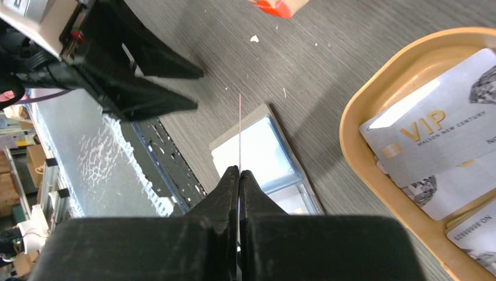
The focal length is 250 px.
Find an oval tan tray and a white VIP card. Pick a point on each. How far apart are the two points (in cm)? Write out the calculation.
Oval tan tray: pixel (438, 51), depth ≈ 15.7 cm
White VIP card: pixel (433, 132), depth ≈ 16.4 cm
Gap across the image ≈ 5.0 cm
Depth gap = 16.4 − 15.7 = 0.7 cm
Straight-line distance = √(gap across the image² + depth gap²) = √(5.0² + 0.7²) = 5.0 cm
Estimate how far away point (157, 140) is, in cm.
39.9
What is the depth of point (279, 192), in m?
0.252
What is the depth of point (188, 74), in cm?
29.7
